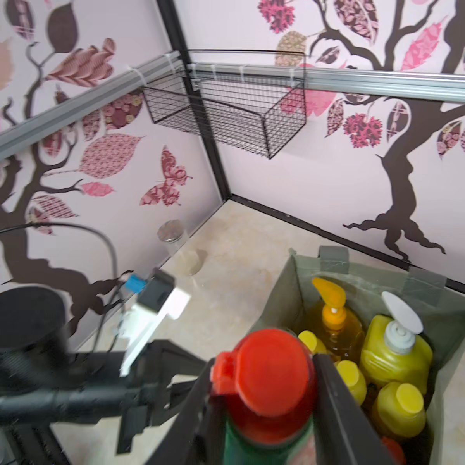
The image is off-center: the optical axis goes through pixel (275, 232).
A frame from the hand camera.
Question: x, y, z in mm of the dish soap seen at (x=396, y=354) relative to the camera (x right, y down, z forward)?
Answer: (169, 162, 345)

